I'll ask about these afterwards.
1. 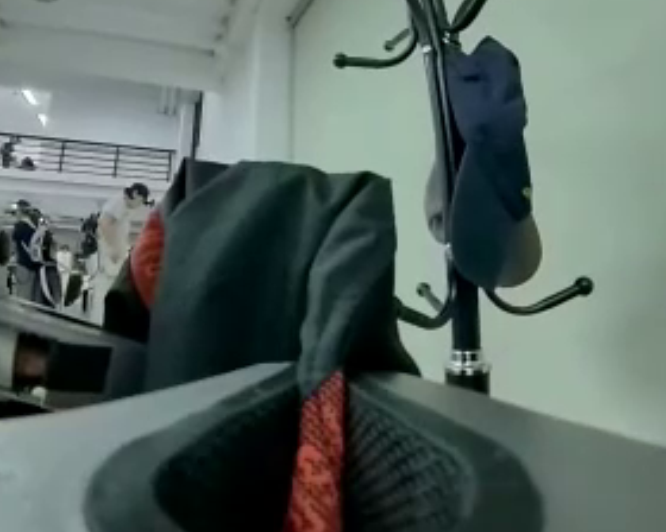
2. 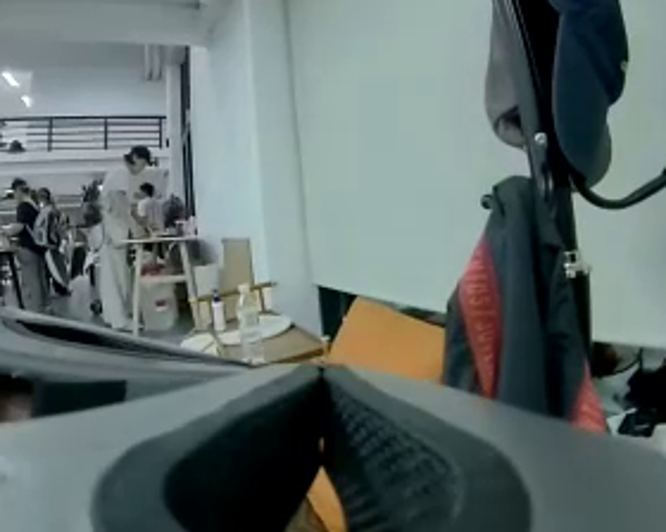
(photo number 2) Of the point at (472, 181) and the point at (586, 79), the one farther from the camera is the point at (472, 181).
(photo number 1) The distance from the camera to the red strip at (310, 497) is 8.7 cm.
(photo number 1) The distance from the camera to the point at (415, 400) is 9.3 cm.
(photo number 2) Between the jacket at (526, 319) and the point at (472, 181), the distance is 70.6 cm.
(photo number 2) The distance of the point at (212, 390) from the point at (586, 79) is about 33.0 cm.
